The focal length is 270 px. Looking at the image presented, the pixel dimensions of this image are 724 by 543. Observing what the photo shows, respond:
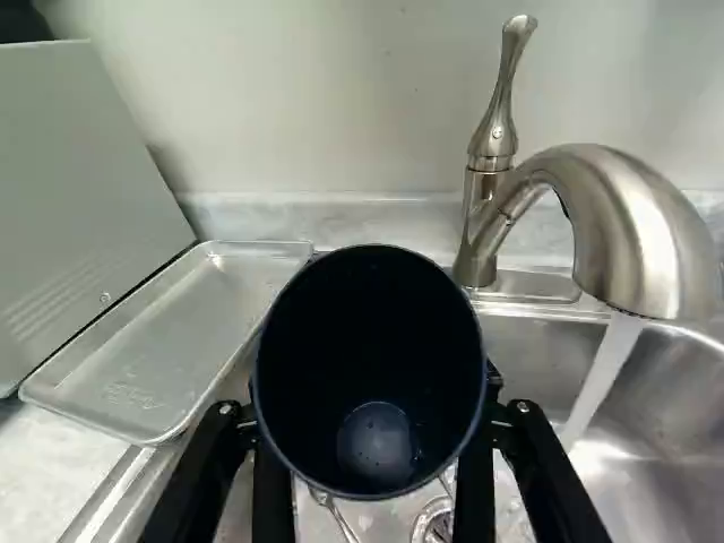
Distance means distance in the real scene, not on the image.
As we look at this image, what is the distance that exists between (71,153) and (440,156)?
0.463 m

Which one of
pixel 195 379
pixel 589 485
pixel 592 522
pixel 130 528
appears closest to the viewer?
pixel 592 522

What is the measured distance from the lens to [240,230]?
1.660 ft

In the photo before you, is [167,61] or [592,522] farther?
[167,61]

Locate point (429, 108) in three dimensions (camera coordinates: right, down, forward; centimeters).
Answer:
(7.5, -22.8, 34.9)

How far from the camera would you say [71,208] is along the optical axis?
31.8cm

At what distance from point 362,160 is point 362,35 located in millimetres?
142

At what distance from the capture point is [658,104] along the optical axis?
11.71 inches

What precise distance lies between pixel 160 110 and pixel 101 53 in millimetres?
106

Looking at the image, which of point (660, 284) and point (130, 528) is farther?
point (130, 528)

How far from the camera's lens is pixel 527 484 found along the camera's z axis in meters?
0.103

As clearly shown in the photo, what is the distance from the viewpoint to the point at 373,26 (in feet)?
1.014

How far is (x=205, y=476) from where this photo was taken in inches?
3.72

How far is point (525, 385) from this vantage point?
1.286 ft

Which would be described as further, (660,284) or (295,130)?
(295,130)

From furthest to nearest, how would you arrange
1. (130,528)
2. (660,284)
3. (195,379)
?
1. (195,379)
2. (130,528)
3. (660,284)

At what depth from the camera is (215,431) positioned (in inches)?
4.31

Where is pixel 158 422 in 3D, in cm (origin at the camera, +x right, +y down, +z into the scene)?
(-20.3, 13.3, 25.6)

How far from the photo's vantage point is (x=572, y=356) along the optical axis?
0.345 m

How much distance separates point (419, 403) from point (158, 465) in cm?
24.3

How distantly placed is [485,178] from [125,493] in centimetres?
42.9

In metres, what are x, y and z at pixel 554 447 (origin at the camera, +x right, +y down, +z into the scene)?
(0.070, 0.062, 0.102)

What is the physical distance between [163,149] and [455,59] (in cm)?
49.1
